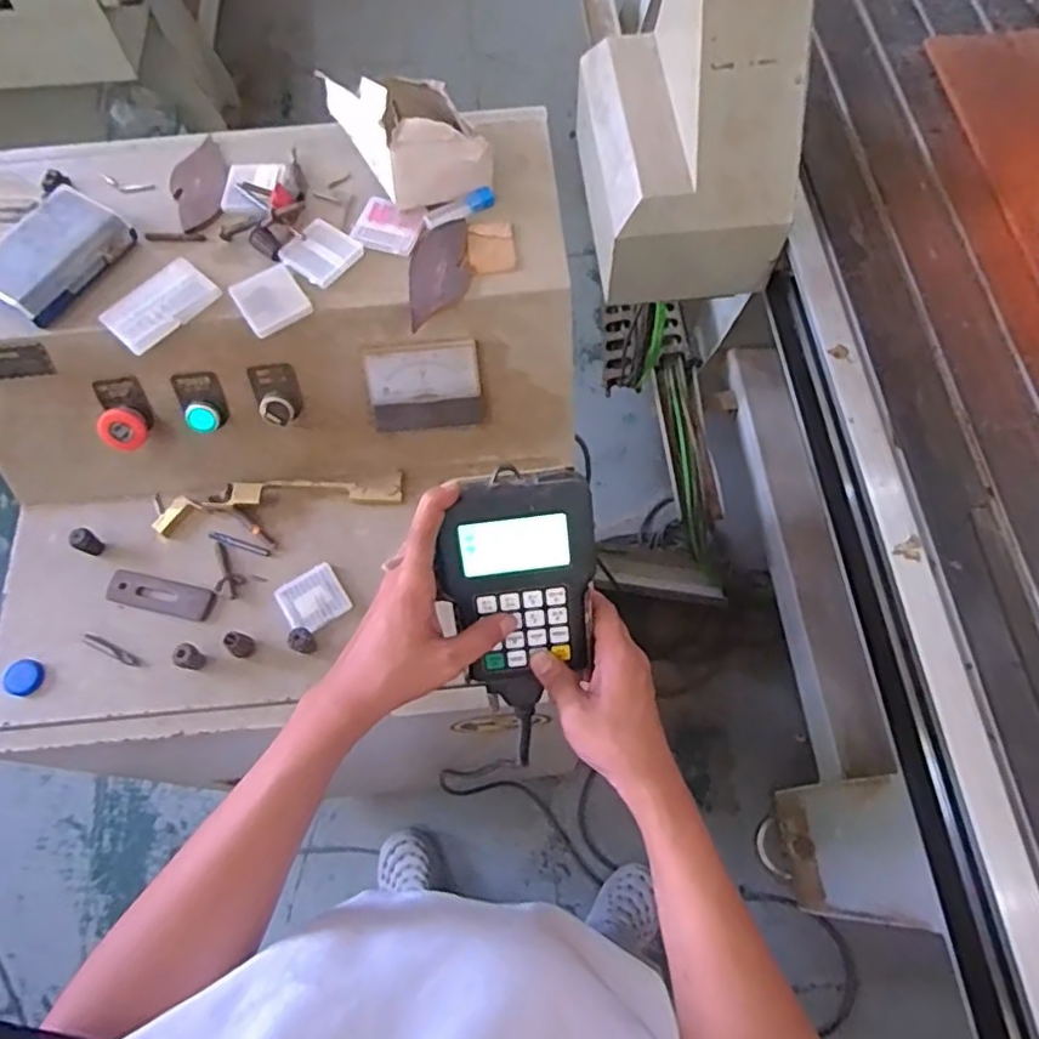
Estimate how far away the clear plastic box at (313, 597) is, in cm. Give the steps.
Opposite edges: (285, 618), (342, 585)
Actual size: about 6.0 cm
Size in pixels = sqrt((342 - 285)^2 + (618 - 585)^2) = 66 px
Focal length: about 710 px
Distance from the camera = focal length * actual size / size in pixels = 710 * 6.0 / 66 = 64.5 cm
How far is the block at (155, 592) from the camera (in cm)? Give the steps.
Opposite edges: (109, 583), (213, 607)
Actual size: about 9.9 cm
Size in pixels = sqrt((213 - 109)^2 + (607 - 583)^2) = 107 px
Distance from the camera = focal length * actual size / size in pixels = 710 * 9.9 / 107 = 65.7 cm
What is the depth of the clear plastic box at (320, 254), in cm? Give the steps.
Opposite edges: (294, 234), (345, 274)
Actual size: about 5.5 cm
Size in pixels = sqrt((345 - 294)^2 + (274 - 234)^2) = 65 px
Distance from the camera = focal length * actual size / size in pixels = 710 * 5.5 / 65 = 60.1 cm
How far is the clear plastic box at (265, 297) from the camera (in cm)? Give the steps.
Opposite edges: (242, 316), (299, 284)
Actual size: about 5.5 cm
Size in pixels = sqrt((299 - 242)^2 + (316 - 284)^2) = 65 px
Distance from the camera = focal length * actual size / size in pixels = 710 * 5.5 / 65 = 60.1 cm
